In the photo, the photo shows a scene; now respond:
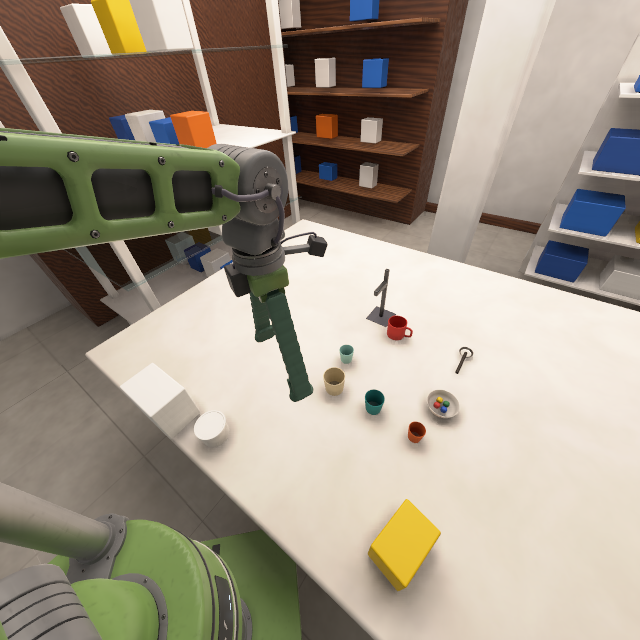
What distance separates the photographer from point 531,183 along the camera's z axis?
137.82 inches

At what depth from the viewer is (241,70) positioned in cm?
293.0

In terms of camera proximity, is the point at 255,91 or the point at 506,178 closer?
the point at 255,91

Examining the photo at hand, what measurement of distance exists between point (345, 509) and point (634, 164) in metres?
2.546

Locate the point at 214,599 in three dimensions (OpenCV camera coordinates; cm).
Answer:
(-18.3, 48.5, 49.6)

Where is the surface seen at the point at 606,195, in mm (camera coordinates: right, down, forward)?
(2034, -884, 2027)

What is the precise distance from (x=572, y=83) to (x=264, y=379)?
4138 millimetres

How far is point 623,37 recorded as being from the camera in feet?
8.322

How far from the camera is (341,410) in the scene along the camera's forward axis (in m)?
1.149

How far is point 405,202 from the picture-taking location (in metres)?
3.793

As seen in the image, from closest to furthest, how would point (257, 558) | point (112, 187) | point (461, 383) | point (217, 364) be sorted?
point (112, 187), point (257, 558), point (461, 383), point (217, 364)

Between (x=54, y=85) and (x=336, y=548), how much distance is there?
3123 millimetres

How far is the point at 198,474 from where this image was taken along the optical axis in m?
1.737

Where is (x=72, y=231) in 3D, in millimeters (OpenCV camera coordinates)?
(-160, -57, 185)

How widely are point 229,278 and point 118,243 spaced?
5.226ft

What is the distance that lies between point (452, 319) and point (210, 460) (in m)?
1.285

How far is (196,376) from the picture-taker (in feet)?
4.287

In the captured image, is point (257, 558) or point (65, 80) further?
point (65, 80)

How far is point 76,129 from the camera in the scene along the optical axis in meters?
2.107

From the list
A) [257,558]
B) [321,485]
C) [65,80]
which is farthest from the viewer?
[65,80]

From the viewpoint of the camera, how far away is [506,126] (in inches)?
70.17

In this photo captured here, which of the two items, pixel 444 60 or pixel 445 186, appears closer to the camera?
pixel 445 186

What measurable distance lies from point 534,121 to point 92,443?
16.736ft
